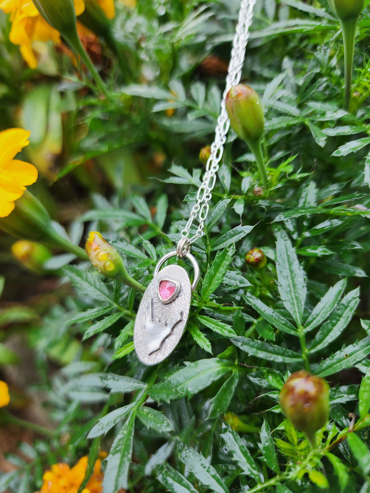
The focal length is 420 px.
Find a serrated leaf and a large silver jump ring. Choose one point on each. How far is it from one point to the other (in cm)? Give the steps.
Serrated leaf: at (290, 277), depth ≈ 10.6 cm
Large silver jump ring: at (185, 256), depth ≈ 11.6 cm
Difference across the image ≈ 2.7 cm
Depth difference = 11.6 − 10.6 = 1.0 cm
Distance = √(difference across the image² + depth difference²) = √(2.7² + 1.0²) = 2.9 cm
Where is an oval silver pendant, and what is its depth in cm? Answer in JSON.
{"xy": [162, 314], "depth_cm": 10.7}
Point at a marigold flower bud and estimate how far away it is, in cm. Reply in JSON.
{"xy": [306, 402], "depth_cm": 7.8}
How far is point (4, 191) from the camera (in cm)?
11.3
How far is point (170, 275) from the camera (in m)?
0.110
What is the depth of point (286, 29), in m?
0.132
